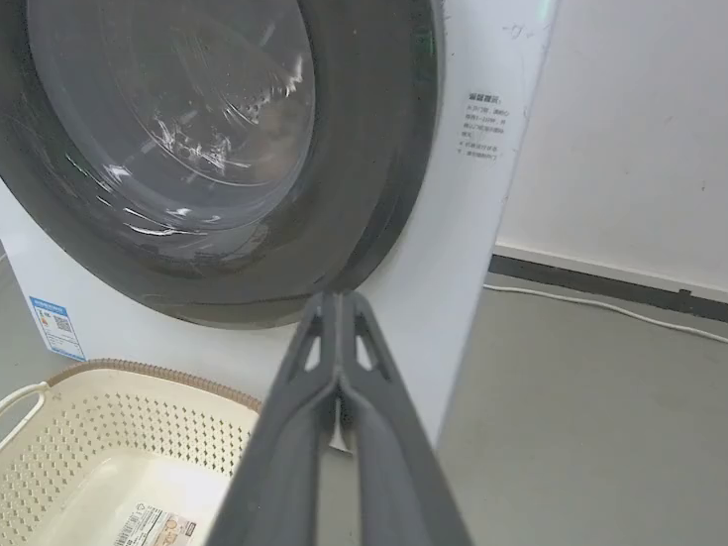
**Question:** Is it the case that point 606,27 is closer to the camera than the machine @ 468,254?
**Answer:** no

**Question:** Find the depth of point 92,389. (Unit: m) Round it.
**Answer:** roughly 0.56m

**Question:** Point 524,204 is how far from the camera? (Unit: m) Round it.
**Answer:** roughly 0.94m

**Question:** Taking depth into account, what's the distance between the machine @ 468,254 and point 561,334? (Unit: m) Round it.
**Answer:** roughly 0.56m

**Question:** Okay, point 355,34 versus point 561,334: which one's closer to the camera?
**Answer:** point 355,34

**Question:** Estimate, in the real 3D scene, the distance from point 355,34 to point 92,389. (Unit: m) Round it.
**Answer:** roughly 0.50m

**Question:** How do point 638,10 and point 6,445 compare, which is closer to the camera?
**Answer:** point 6,445

